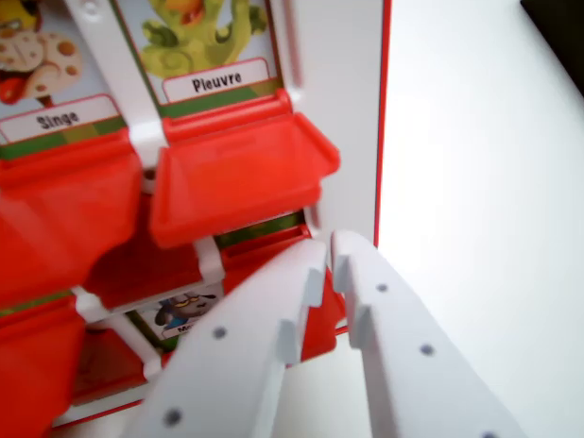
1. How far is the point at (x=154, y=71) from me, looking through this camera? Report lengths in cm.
6 centimeters
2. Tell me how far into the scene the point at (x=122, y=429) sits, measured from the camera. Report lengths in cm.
13 centimeters
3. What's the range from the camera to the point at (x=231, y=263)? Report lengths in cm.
9 centimeters
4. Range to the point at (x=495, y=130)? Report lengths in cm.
15 centimeters
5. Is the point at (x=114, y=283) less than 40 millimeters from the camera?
No
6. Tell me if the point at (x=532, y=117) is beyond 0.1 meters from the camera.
Yes
